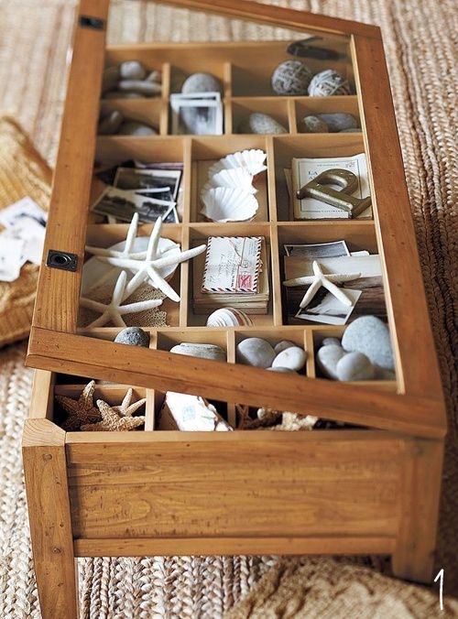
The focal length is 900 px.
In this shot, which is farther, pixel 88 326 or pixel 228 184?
pixel 228 184

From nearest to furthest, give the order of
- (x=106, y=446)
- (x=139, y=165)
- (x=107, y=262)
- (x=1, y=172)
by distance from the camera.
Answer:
(x=106, y=446) → (x=107, y=262) → (x=139, y=165) → (x=1, y=172)

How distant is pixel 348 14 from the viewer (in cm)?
202

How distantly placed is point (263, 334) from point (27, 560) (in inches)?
20.5

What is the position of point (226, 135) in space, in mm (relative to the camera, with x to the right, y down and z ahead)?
(-3, -257, 1336)

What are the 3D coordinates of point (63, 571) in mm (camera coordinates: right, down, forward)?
(-196, 311, 1067)

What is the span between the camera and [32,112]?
2.04 metres

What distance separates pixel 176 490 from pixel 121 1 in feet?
3.47

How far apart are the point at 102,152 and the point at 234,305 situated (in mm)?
420

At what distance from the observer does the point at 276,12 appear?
58.2 inches

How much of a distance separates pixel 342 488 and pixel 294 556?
8.3 inches

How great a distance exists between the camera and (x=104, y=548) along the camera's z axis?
1050 mm

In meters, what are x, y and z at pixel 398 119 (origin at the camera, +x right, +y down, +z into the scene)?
(0.31, -0.35, 1.67)

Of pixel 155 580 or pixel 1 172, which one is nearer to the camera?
pixel 155 580

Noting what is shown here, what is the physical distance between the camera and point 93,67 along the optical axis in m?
1.45

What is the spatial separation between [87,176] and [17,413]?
1.50 ft

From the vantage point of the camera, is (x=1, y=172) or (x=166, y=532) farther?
(x=1, y=172)

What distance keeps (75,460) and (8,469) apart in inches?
18.1

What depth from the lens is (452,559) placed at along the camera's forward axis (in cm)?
111

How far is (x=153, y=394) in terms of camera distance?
1.05m

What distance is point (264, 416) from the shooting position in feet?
3.34

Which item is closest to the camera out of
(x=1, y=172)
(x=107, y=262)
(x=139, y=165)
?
(x=107, y=262)

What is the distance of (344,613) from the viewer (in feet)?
3.42
